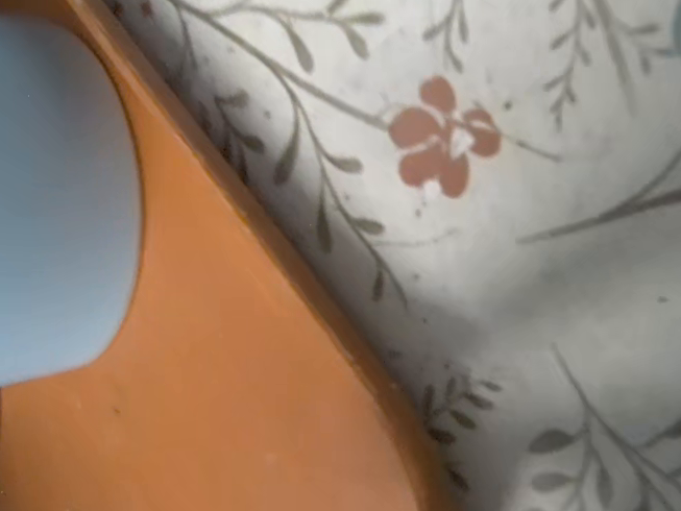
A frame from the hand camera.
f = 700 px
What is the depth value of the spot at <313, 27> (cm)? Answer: 12.6 centimetres
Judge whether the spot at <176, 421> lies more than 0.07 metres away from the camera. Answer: Yes
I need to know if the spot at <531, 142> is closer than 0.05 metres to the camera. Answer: No
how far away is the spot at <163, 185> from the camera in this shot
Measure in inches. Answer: 5.9 inches
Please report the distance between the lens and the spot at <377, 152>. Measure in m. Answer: 0.121 metres
